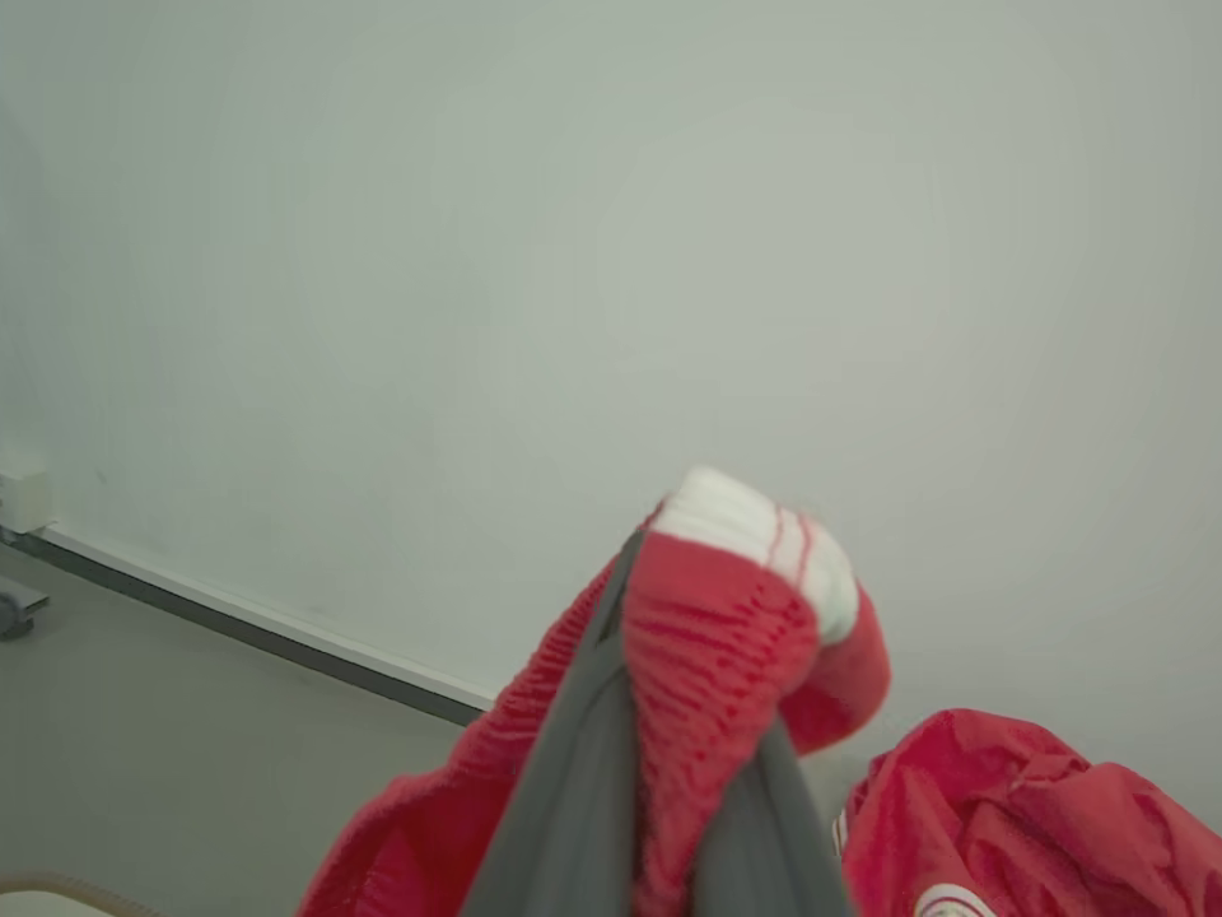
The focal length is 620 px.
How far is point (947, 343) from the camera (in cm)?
54.6
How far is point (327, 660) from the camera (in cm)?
83.8
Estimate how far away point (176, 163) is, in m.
0.654
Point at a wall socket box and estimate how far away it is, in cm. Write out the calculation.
Location: (10, 492)
Opposite edges: (14, 452), (14, 533)
Apparent span = 533 - 452 = 81 px
True span ≈ 11.5 cm
Depth = focal length · true span / apparent span = 620 · 11.5 / 81 = 88.0 cm
